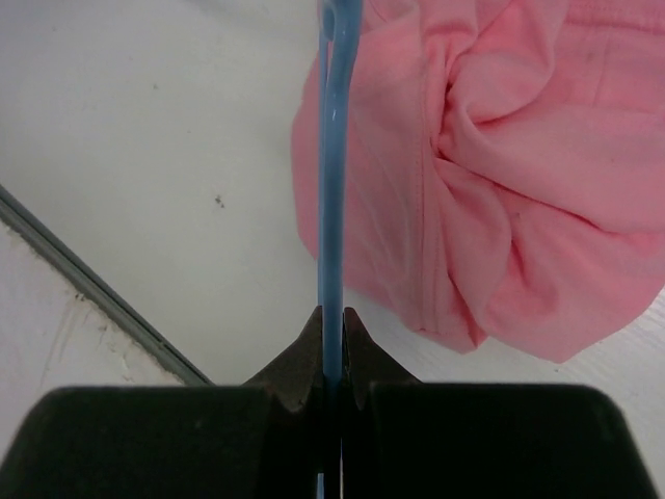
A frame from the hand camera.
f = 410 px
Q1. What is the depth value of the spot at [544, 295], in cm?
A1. 16.8cm

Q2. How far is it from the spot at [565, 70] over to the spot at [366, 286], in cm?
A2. 14.0cm

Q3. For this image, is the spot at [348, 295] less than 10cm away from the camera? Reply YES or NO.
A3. NO

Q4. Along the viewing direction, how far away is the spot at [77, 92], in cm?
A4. 31.8cm

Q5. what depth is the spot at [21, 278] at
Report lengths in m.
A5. 0.350m

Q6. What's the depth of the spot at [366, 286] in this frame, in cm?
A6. 22.9cm

